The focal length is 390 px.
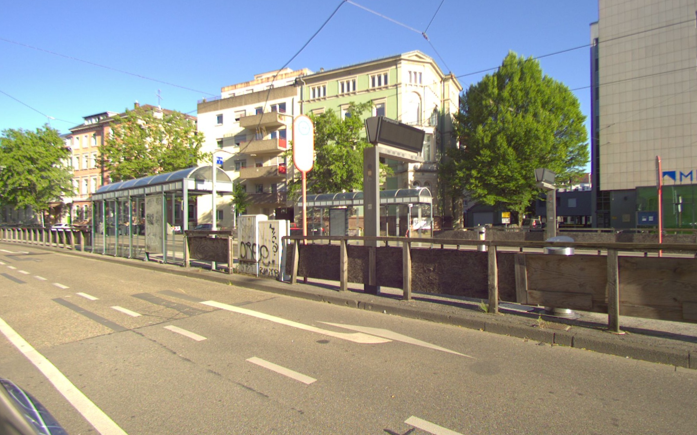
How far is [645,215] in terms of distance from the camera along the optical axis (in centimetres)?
2814

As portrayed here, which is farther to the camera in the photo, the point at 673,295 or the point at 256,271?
the point at 256,271

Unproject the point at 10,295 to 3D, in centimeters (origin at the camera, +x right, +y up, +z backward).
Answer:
(-708, -159, -814)

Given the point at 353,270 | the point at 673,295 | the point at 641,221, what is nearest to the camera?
the point at 673,295

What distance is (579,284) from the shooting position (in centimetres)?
488

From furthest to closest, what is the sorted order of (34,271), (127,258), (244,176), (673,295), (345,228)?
(244,176)
(345,228)
(127,258)
(34,271)
(673,295)

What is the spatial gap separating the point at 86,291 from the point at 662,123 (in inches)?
1543

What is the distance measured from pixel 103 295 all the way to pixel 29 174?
59.7 metres

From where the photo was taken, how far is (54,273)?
452 inches

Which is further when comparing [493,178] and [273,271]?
[493,178]

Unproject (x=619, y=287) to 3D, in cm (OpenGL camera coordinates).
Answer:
(312, -79, -453)

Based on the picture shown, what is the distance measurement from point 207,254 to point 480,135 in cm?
2490

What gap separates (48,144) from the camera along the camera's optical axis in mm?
55675

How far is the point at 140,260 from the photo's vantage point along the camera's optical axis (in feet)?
46.2

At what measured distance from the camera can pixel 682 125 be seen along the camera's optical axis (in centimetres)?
3047

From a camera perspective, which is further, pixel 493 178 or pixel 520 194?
pixel 520 194

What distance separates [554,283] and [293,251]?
5.20 metres

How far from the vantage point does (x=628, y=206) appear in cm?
3296

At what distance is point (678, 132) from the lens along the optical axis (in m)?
30.6

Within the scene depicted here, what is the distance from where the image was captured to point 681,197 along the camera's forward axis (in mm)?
27024

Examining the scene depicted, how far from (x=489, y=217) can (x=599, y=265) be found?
47.6 meters

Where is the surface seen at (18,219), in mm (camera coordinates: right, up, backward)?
(-58610, -305, -68866)

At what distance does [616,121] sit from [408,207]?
24.5 meters
